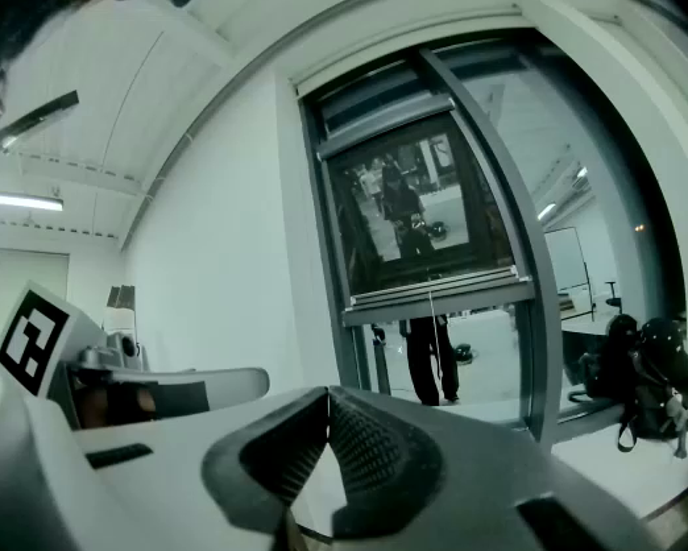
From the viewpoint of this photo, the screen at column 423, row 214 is 749 millimeters away.
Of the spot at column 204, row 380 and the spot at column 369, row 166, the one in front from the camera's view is the spot at column 204, row 380.
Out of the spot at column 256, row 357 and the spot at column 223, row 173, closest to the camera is the spot at column 256, row 357.
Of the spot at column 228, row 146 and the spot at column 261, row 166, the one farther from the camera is the spot at column 228, row 146.
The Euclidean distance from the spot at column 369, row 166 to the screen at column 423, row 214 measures 340 millimeters.
